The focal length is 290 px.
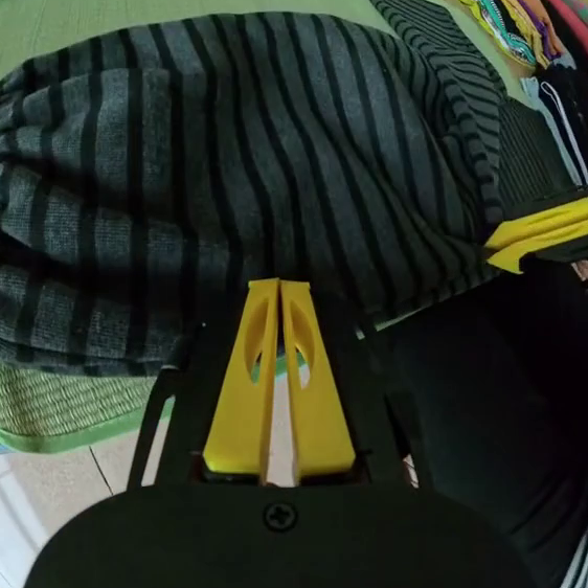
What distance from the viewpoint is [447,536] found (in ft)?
0.136

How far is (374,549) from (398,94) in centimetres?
34.7

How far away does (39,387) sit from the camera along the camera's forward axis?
15.4 centimetres

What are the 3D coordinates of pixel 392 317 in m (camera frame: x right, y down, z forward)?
(0.085, 0.020, 0.245)

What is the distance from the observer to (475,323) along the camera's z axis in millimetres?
306

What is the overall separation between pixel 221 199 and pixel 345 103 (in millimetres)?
173

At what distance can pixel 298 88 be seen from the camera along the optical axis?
24.9 cm

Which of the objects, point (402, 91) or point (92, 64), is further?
point (402, 91)

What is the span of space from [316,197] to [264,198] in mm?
48

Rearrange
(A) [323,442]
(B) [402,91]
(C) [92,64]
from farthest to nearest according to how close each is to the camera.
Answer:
(B) [402,91] > (C) [92,64] > (A) [323,442]

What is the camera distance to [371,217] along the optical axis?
253 millimetres

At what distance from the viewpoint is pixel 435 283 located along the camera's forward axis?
26.3cm

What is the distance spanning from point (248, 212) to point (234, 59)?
0.153m

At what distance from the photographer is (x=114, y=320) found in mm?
147

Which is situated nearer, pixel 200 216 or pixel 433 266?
pixel 200 216

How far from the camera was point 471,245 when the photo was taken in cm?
28.7

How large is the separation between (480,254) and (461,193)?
3.14 inches

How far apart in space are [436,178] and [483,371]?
0.213 metres

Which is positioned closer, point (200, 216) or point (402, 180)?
point (200, 216)

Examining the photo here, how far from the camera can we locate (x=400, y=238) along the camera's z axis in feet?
0.855

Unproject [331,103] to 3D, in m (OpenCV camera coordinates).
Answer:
(0.039, -0.192, 0.259)

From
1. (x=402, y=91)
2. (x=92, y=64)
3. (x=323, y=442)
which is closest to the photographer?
(x=323, y=442)

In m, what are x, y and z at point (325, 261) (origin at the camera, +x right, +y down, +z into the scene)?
(0.025, -0.026, 0.228)
